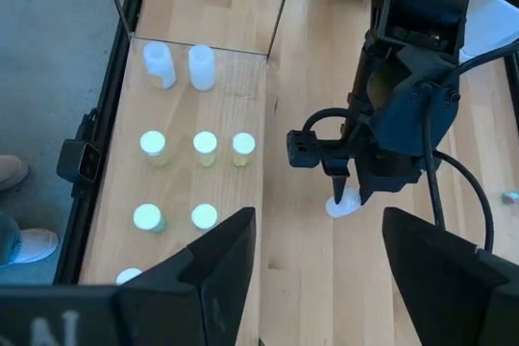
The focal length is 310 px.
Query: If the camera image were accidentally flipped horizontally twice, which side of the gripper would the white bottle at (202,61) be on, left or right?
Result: Left
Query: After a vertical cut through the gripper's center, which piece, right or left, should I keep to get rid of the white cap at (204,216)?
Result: Right
